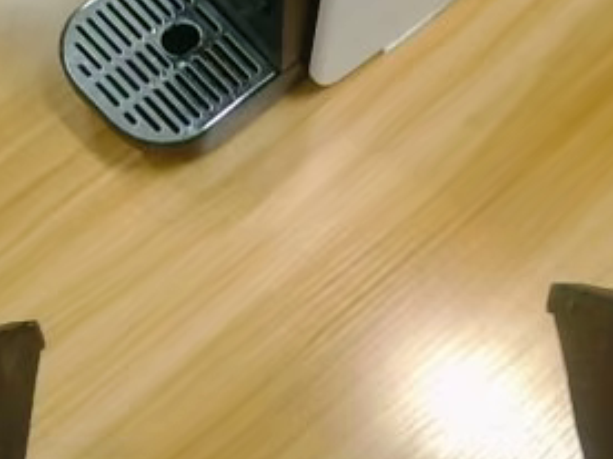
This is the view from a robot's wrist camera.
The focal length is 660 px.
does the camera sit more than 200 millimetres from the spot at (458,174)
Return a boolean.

True

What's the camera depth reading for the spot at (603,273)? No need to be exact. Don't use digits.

Three hundred thirty-seven millimetres

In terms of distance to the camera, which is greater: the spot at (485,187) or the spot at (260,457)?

The spot at (485,187)

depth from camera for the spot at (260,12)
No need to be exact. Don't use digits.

Three hundred eight millimetres

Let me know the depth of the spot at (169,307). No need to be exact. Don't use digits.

Three hundred five millimetres

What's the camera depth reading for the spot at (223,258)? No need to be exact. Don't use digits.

Three hundred seventeen millimetres

